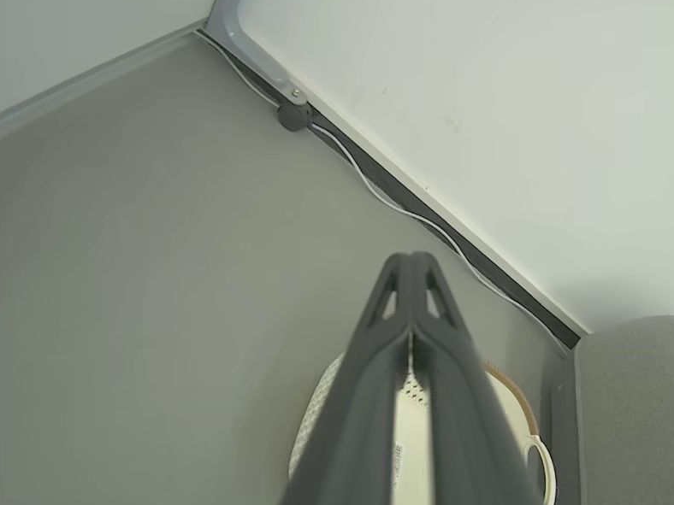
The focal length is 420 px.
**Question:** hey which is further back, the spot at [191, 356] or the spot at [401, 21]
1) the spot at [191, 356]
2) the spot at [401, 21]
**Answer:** 2

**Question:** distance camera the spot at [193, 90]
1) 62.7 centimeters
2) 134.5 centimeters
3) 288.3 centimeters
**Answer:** 1

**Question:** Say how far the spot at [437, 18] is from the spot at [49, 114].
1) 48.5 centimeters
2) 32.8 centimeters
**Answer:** 1

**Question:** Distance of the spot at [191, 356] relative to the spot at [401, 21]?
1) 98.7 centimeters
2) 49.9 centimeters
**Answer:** 2

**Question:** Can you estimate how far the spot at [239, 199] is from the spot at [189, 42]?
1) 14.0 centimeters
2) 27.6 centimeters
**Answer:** 2

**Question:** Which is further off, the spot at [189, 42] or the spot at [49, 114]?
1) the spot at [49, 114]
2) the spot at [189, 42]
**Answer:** 2

